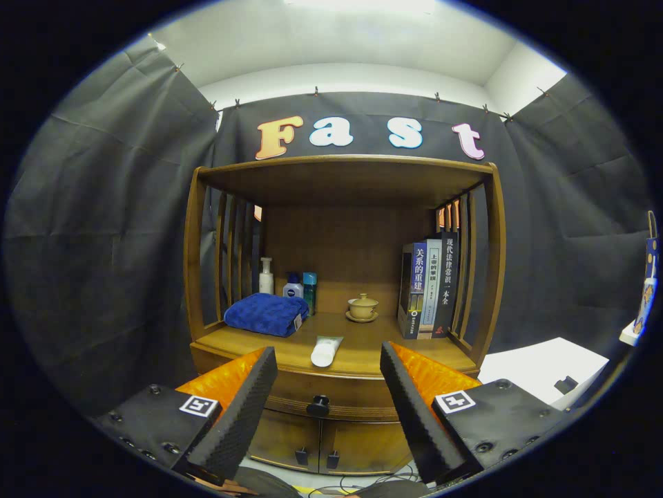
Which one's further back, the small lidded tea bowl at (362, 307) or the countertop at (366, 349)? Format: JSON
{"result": "small lidded tea bowl"}

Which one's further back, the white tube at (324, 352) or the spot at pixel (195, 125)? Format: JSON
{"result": "spot at pixel (195, 125)"}

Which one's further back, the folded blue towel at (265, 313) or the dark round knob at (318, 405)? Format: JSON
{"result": "folded blue towel"}

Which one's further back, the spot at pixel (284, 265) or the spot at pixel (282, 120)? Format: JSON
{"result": "spot at pixel (282, 120)"}

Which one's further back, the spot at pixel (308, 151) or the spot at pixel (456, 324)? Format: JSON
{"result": "spot at pixel (308, 151)"}

